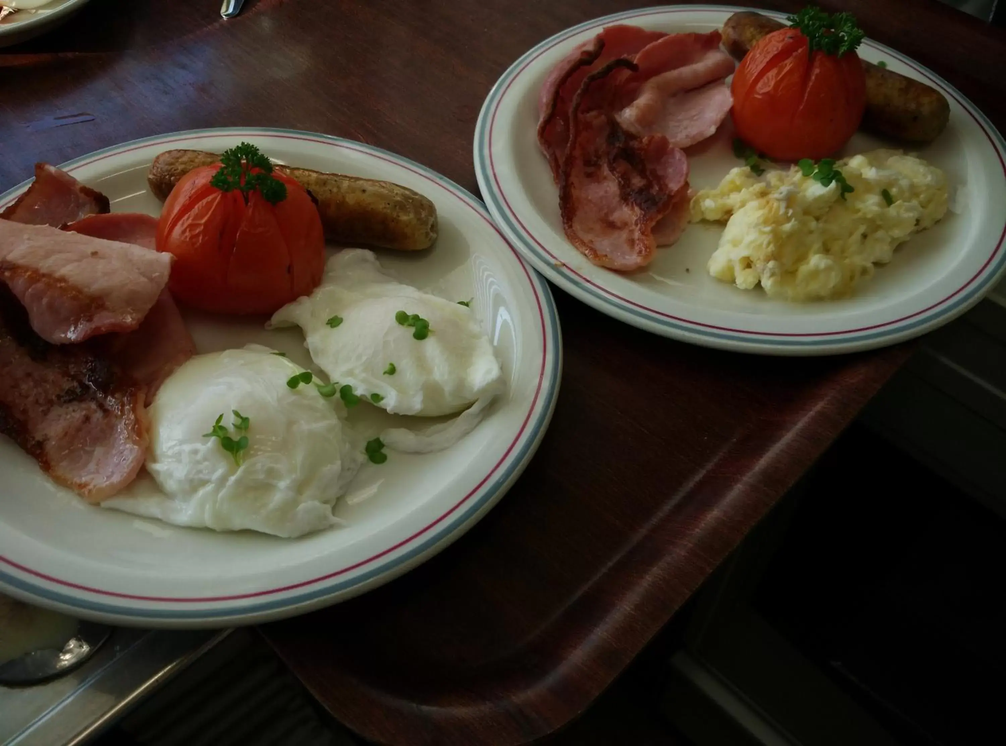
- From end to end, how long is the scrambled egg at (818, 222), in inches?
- Roughly 4.3 inches
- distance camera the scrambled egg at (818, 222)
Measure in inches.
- Roughly 18.3 inches
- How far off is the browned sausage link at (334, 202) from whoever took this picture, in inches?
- Roughly 18.2 inches
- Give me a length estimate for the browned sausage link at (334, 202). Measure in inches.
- Roughly 5.0 inches
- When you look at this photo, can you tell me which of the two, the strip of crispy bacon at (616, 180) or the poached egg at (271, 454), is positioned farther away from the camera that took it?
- The strip of crispy bacon
